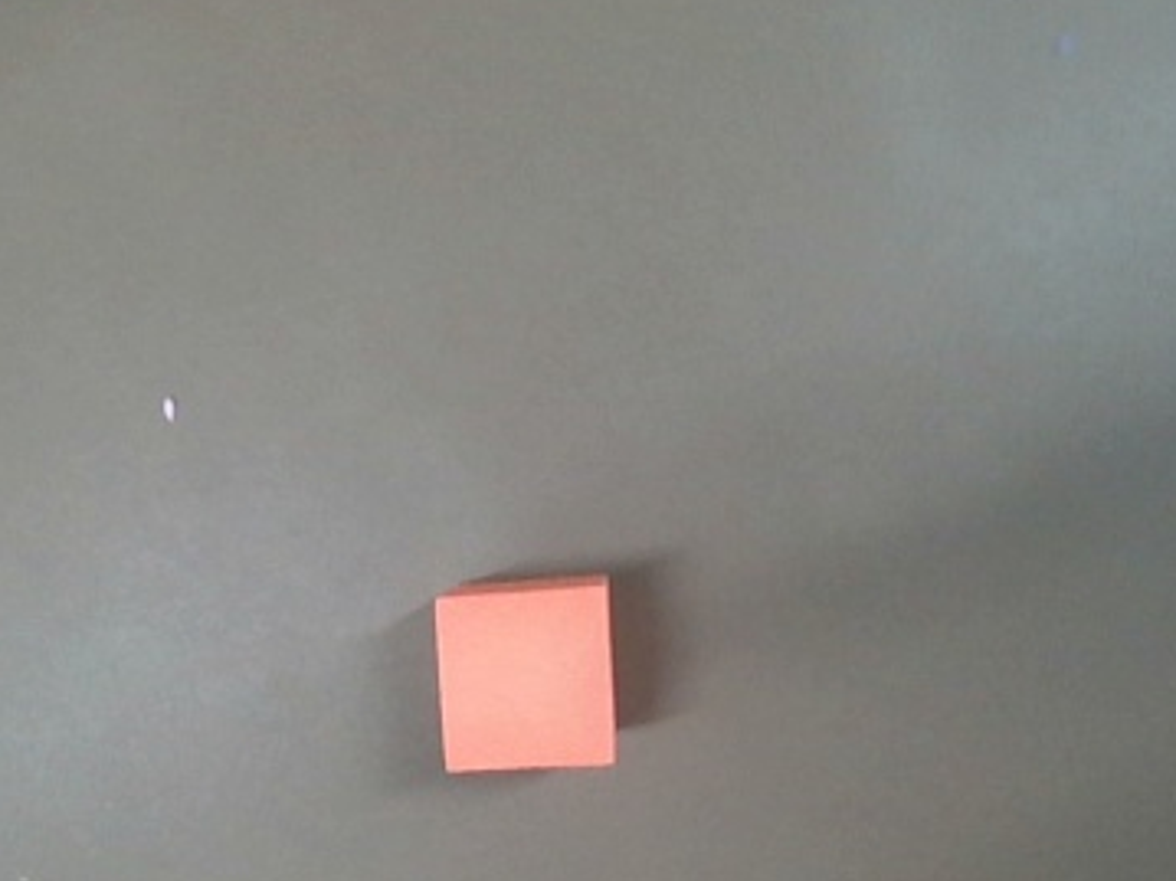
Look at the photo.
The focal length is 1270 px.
Going straight from the bare desk at (997, 194) to the orange block at (525, 676) covers 9.8 inches.
The orange block at (525, 676) lies at roughly 17.4 inches from the camera.
In reality, the orange block at (525, 676) is 2.4 inches wide.
The range from the camera to the bare desk at (997, 194) is 18.3 inches.
